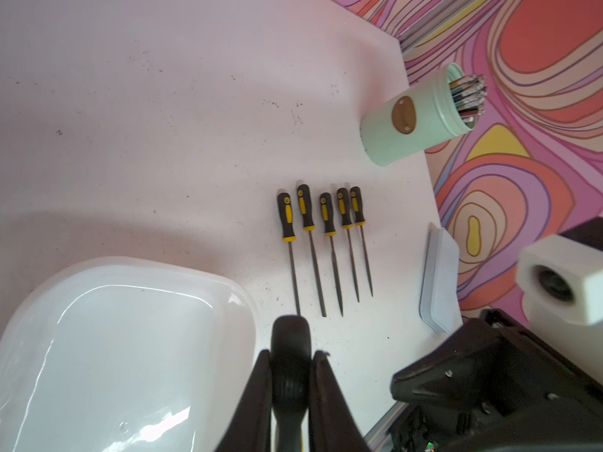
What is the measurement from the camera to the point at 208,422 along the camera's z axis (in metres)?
0.244

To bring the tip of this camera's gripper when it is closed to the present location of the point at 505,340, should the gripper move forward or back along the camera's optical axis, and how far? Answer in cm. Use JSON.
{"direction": "forward", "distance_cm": 8.7}

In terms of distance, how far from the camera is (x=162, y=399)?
0.732ft

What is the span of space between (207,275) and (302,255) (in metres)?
0.169

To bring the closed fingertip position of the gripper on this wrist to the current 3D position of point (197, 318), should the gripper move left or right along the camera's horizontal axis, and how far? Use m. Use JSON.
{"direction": "left", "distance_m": 0.101}

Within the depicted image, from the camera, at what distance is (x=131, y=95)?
246 mm

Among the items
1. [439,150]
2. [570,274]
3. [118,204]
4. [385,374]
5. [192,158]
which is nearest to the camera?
[570,274]

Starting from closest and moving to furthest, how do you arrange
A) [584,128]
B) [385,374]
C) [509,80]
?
[385,374], [584,128], [509,80]

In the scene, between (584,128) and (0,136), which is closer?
(0,136)

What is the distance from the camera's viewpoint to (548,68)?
1.719ft

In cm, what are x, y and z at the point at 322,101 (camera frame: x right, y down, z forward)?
(3.5, -20.1, 43.5)

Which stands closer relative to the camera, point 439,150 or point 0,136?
point 0,136

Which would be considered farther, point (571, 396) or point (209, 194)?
point (209, 194)

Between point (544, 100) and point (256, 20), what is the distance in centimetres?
58.3

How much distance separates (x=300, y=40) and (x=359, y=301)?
1.376ft

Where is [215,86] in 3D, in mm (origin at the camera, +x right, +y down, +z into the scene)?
(-108, -164, 308)

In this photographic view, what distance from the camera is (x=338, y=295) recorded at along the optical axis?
0.383 m

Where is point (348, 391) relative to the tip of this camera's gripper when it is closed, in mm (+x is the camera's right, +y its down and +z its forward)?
(70, 172, 271)

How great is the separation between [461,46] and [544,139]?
281mm

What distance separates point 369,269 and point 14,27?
19.07 inches

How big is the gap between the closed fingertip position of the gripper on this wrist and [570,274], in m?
0.150

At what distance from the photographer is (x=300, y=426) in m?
0.087

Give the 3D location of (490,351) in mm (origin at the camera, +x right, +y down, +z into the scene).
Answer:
(130, 81, 182)

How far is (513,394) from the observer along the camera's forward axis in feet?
0.605

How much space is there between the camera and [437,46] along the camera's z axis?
2.179ft

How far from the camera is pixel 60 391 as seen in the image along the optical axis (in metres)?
0.183

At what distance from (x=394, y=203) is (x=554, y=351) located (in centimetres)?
37.3
